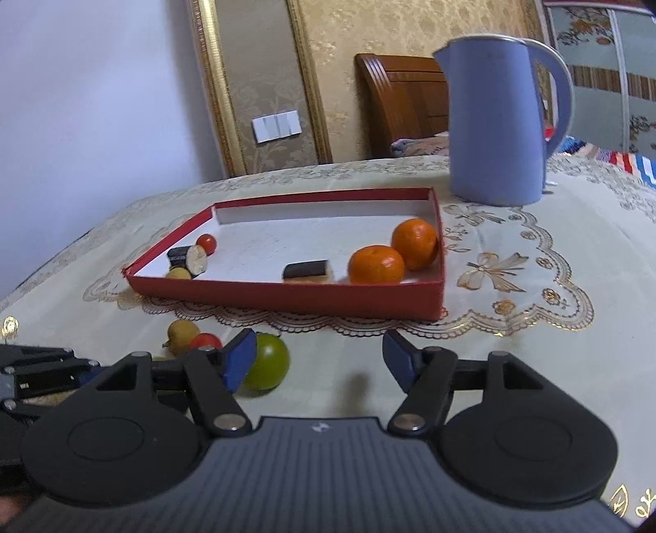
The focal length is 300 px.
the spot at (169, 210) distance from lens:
0.617 m
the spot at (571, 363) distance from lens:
0.133 m
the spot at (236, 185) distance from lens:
0.679 m
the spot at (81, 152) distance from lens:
0.763 m
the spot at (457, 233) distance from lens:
0.301 m
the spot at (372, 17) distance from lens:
1.060 m
